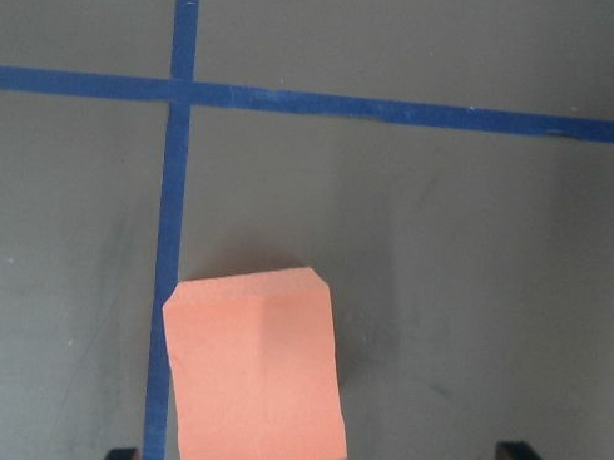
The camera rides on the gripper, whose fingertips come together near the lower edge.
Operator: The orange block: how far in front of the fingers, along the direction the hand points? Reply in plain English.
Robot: 5.3 cm ahead.
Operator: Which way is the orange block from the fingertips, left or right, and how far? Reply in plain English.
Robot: 2.0 cm to the left, roughly.
